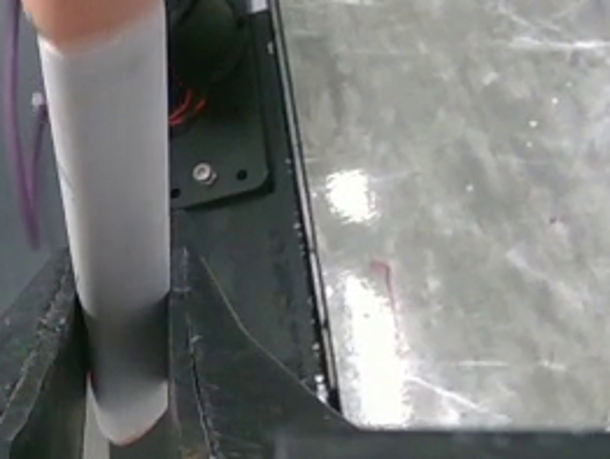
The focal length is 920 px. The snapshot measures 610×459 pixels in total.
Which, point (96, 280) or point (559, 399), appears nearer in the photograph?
point (96, 280)

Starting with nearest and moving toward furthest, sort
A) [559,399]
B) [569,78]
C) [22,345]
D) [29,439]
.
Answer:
[29,439]
[22,345]
[559,399]
[569,78]

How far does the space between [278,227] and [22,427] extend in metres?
0.42

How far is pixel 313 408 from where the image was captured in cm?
8.7

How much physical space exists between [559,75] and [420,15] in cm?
8.3

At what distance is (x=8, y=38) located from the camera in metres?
0.60

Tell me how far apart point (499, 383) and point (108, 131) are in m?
0.37

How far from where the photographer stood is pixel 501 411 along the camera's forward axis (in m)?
0.43

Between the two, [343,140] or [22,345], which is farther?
[343,140]

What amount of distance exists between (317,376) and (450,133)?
0.460ft

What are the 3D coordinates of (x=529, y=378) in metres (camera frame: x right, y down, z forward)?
(0.098, 0.065, 0.433)

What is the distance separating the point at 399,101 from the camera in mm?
499

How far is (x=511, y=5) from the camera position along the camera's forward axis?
19.57 inches

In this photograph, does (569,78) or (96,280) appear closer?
(96,280)

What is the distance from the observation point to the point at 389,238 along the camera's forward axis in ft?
1.56

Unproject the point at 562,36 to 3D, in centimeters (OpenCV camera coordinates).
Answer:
(12.9, -9.9, 48.2)

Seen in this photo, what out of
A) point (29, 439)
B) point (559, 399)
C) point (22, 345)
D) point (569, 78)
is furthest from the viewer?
point (569, 78)

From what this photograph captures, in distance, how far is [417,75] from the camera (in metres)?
0.50

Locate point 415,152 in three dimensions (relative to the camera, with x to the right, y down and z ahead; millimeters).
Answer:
(56, -40, 487)

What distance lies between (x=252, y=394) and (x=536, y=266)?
376mm

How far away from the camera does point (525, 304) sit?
0.45 m

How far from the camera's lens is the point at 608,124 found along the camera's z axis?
1.511 ft

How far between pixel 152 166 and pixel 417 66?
1.365 ft
